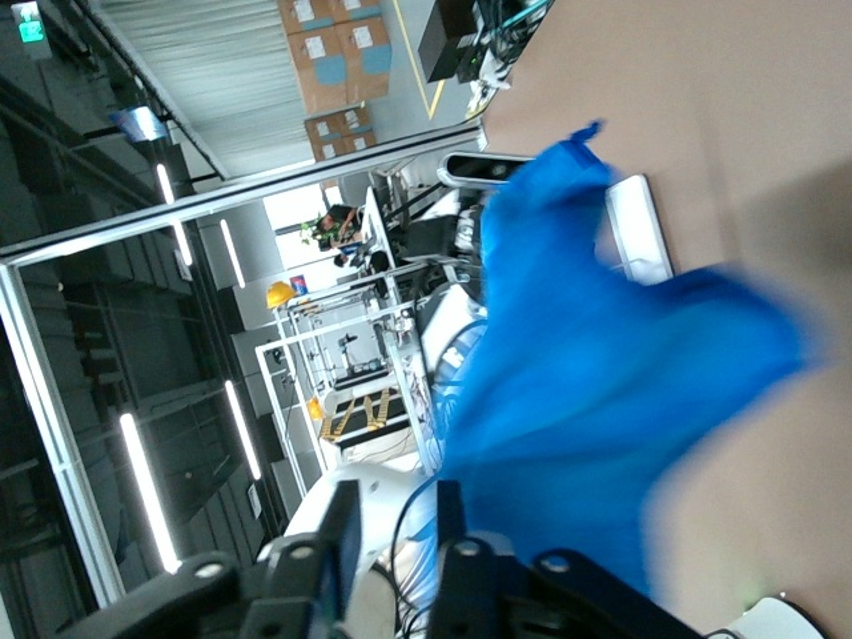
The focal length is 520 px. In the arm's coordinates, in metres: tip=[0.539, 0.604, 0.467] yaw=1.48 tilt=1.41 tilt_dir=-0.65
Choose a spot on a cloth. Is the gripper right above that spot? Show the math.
Cloth: pixel (599, 376)
Going straight down, the gripper lands at: (622, 430)
Offset right in the image ~ -0.019 m
Offset up in the image ~ 0.002 m
Image right, in the arm's axes = (cos(yaw), sin(yaw)) = (cos(1.48), sin(1.48)) = (0.091, 0.996)
Image up, in the arm's axes = (-sin(yaw), cos(yaw)) = (-0.996, 0.091)
Move = offset right * image right + offset up * image up = -0.019 * (0.091, 0.996) + 0.002 * (-0.996, 0.091) = (-0.004, -0.019) m
Goal = tip + move = (0.539, 0.604) + (-0.004, -0.019) = (0.535, 0.585) m
Length of the move = sqrt((-0.004)**2 + (-0.019)**2) = 0.019 m
Lined up (within 0.02 m)? 0.019 < 0.02, so yes
